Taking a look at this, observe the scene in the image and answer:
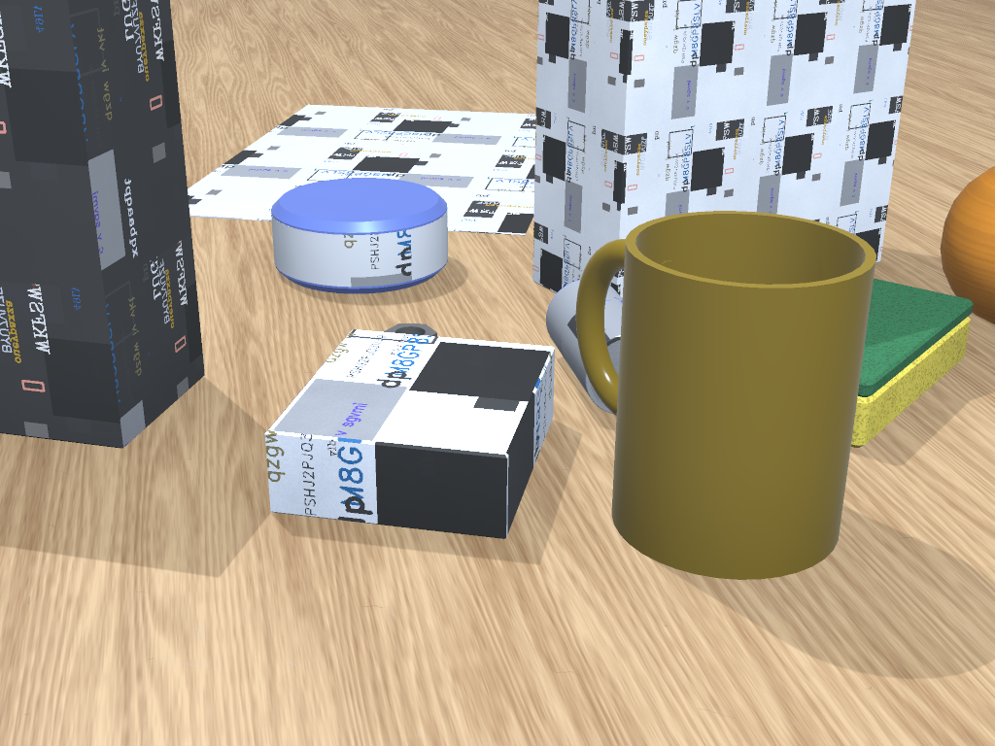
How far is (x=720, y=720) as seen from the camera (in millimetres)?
316

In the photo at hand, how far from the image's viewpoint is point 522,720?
31.6cm

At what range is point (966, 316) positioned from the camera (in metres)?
0.512

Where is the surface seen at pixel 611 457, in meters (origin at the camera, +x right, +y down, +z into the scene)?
(0.040, 0.030, 0.445)

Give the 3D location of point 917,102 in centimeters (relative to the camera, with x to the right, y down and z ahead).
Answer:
(33.2, -21.4, 100.3)

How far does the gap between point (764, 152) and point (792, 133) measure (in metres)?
0.018

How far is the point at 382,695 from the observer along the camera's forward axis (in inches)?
12.75

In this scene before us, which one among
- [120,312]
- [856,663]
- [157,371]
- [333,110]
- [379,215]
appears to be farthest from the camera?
[333,110]

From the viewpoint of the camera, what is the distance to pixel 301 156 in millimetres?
828

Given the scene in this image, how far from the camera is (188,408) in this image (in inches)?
18.85

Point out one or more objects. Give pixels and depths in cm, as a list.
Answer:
- box (414, 433): 39.5 cm
- can (360, 235): 57.8 cm

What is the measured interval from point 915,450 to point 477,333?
19.1cm

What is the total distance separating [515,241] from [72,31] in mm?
314

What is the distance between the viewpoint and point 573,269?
579mm

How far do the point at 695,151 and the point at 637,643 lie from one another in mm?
270

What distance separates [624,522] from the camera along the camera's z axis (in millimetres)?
393

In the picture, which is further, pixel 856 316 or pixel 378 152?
pixel 378 152

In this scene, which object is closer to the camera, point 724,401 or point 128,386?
point 724,401
